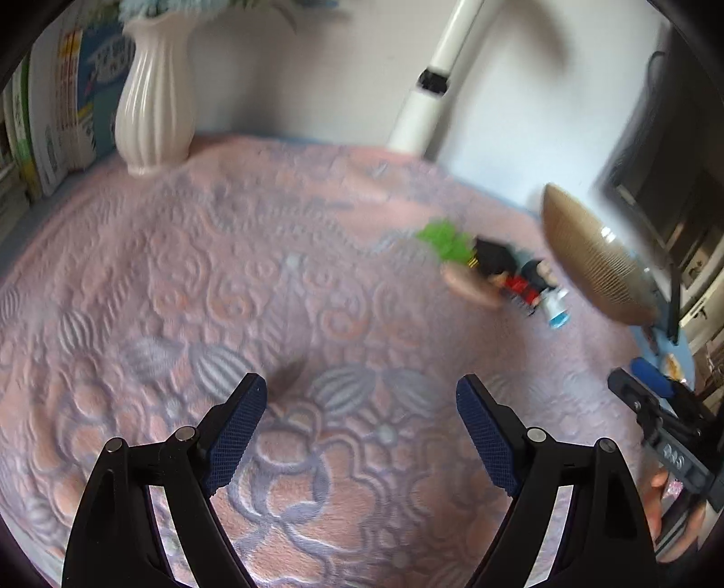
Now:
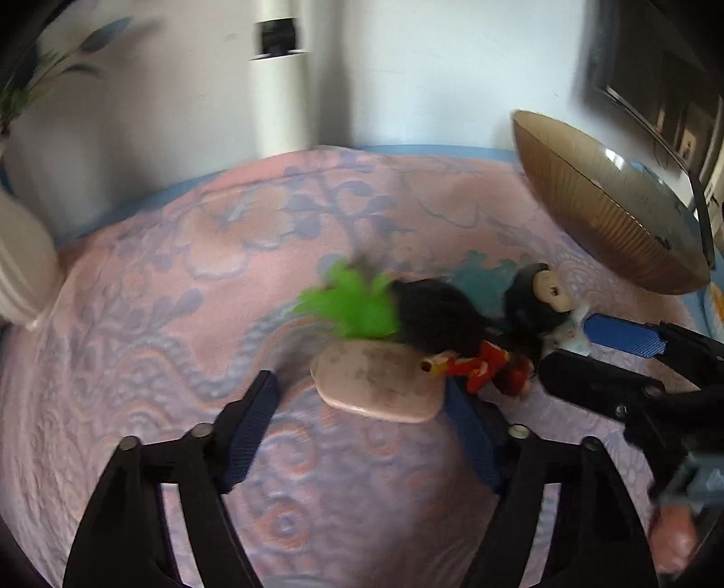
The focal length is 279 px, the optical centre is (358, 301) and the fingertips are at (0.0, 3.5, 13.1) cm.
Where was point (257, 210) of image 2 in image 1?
[391, 176]
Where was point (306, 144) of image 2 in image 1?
[419, 154]
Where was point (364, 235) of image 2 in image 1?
[452, 218]
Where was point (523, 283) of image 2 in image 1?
[531, 265]
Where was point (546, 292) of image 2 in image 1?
[543, 272]
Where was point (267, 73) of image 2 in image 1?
[421, 102]
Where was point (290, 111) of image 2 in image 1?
[422, 131]
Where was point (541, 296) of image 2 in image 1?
[540, 273]
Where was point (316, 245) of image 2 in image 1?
[427, 210]
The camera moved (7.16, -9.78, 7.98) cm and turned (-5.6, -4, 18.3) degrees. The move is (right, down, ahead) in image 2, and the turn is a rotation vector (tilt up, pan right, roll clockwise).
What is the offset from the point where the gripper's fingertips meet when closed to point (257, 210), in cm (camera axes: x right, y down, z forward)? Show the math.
Same point in image 1: (391, 176)
Lens distortion: too large to triangulate
Depth ≈ 16.8 cm
Right of the camera ≈ -6.7 cm
Down from the camera ≈ -6.0 cm
Offset = (right, down, depth) − fingertips = (-6.7, -6.0, 16.8) − (0.0, 3.5, 13.1) = (-6.7, -9.5, 3.7) cm
Between the fingers? no
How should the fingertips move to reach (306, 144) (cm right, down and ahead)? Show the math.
Same point in image 1: (419, 154)
Lens distortion: too large to triangulate
Depth ≈ 19.7 cm
Right of the camera ≈ -4.3 cm
Down from the camera ≈ -12.7 cm
Offset = (right, down, depth) − fingertips = (-4.3, -12.7, 19.7) − (0.0, 3.5, 13.1) = (-4.3, -16.2, 6.6) cm
Between the fingers? no
